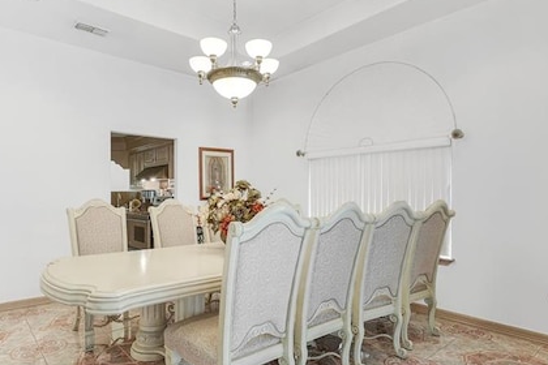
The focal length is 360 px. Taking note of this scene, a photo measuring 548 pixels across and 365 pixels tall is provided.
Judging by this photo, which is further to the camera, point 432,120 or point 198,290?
point 432,120

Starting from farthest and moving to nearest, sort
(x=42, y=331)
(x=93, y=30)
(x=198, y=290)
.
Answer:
(x=93, y=30), (x=42, y=331), (x=198, y=290)

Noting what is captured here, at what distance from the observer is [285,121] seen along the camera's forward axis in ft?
16.5

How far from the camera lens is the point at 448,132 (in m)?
3.49

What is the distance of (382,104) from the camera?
3979 millimetres

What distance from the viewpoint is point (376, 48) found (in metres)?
4.05

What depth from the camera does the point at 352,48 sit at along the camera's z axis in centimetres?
422

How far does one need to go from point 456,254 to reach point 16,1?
4.46m

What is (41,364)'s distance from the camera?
2.27m

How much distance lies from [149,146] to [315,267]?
4419mm

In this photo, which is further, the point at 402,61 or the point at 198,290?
the point at 402,61

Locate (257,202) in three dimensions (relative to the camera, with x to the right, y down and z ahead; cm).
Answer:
(-12, 14, 250)

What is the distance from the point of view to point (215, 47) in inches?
104

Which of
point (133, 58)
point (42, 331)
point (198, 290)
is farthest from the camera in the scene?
point (133, 58)

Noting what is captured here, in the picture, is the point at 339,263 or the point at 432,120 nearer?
the point at 339,263

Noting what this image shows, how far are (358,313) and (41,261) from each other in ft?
10.4

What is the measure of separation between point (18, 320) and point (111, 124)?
222 cm

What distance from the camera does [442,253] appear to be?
3.53 m

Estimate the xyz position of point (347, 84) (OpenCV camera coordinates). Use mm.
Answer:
(838, -1137, 4309)

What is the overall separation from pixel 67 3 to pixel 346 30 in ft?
8.47

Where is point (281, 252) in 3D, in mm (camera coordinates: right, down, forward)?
(27, 322, 1646)

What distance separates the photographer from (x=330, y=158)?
176 inches

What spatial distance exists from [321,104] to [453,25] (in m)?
1.58
